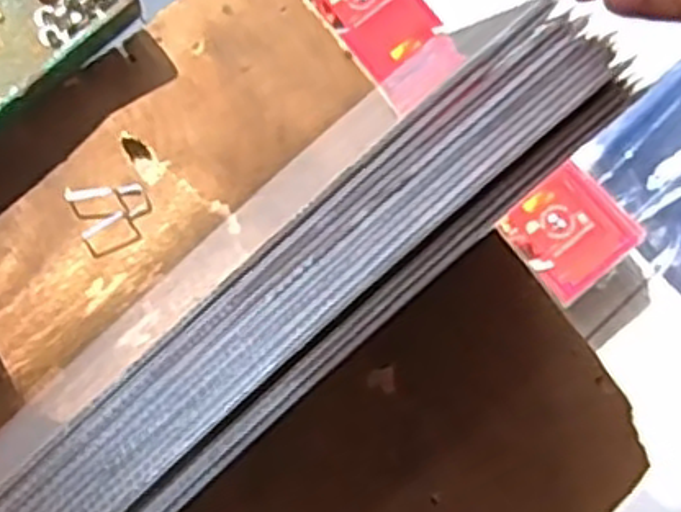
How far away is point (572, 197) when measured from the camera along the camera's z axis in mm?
1142

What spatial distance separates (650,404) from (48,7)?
38.55 inches

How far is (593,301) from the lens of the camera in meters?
1.219

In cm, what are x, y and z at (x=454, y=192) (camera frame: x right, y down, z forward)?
(4.1, -2.4, 36.2)

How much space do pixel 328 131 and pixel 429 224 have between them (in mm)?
135

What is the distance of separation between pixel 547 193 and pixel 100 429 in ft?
2.855

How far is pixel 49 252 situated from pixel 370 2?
0.775 meters

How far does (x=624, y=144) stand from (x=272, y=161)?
2.729ft

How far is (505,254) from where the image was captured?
50.0cm

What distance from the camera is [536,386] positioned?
49.1cm

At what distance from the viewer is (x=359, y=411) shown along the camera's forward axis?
46.9cm

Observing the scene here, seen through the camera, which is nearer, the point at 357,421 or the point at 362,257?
the point at 362,257

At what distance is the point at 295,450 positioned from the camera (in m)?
0.461

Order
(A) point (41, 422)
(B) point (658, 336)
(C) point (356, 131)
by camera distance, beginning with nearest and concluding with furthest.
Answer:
(A) point (41, 422), (C) point (356, 131), (B) point (658, 336)

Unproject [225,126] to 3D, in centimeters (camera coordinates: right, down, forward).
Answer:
(-5.7, -6.4, 46.8)

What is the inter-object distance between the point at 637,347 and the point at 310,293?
95.5 centimetres

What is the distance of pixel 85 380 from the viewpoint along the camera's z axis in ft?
1.449

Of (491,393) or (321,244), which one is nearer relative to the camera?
(321,244)

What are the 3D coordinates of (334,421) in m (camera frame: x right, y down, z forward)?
(-0.004, 0.078, 0.466)

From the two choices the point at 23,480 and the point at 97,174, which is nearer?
the point at 23,480

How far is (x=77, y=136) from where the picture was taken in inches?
17.80

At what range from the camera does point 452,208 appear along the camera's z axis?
361mm

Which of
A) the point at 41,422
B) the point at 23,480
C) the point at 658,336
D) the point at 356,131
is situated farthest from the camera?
the point at 658,336
